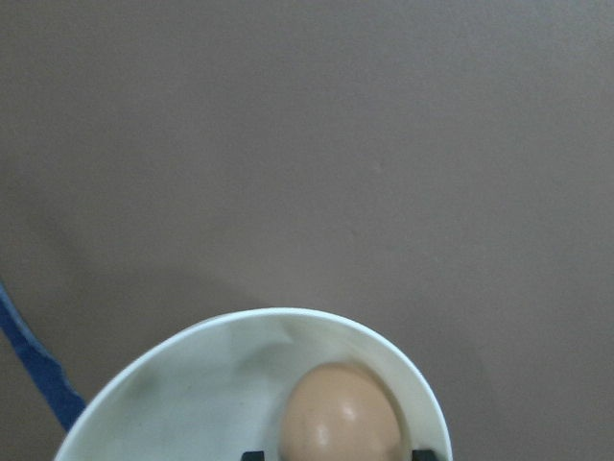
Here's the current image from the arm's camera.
In camera coordinates, the spot at pixel [197, 161] has a depth of 6.3 inches.
Comparing how far the spot at pixel [455, 357] and the spot at pixel [273, 219] are from the camera, the nearer is the spot at pixel [273, 219].
In this image, the depth of the spot at pixel [446, 254] is roughly 7.6 inches.
